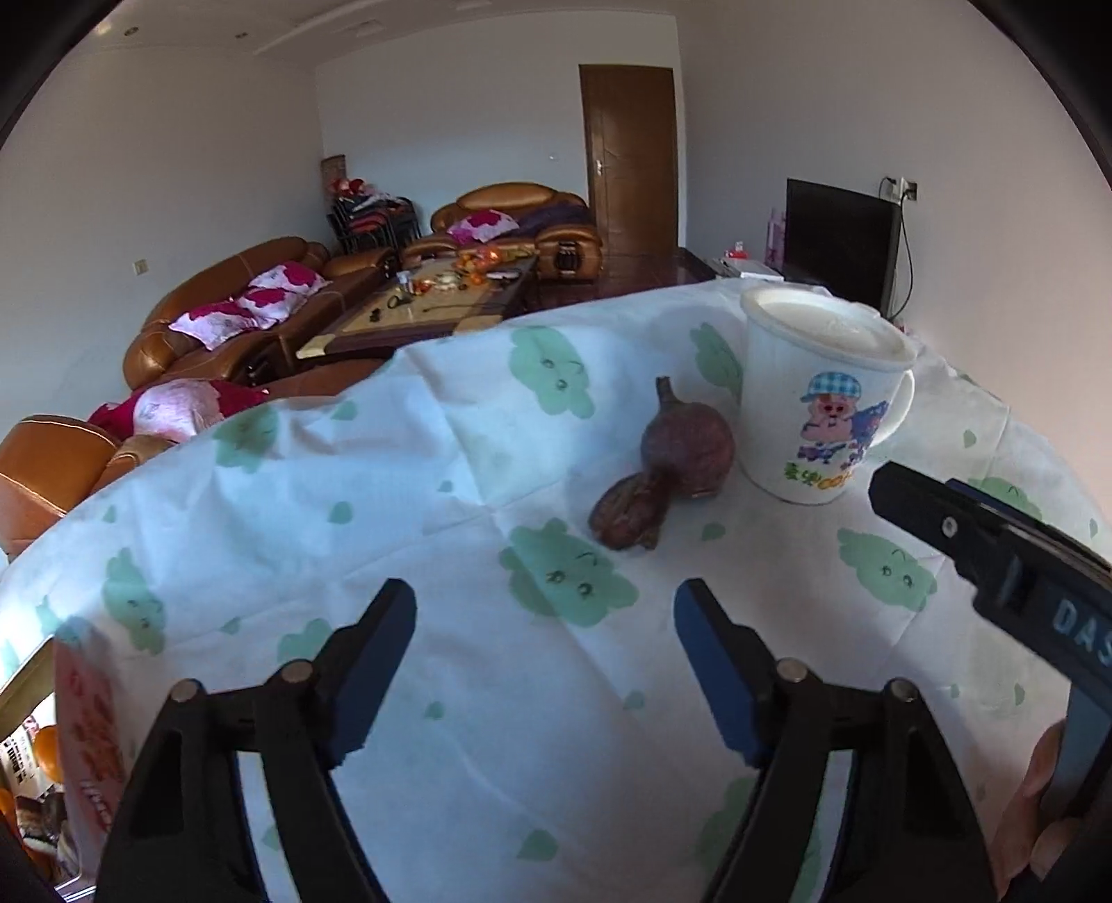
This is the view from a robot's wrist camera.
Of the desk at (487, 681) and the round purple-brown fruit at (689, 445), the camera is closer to the desk.
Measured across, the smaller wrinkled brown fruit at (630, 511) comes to 0.030 meters.
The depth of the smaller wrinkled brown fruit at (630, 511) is 0.170 meters.
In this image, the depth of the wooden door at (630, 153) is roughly 3.111 meters.
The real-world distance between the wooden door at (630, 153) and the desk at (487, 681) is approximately 4.378 meters.
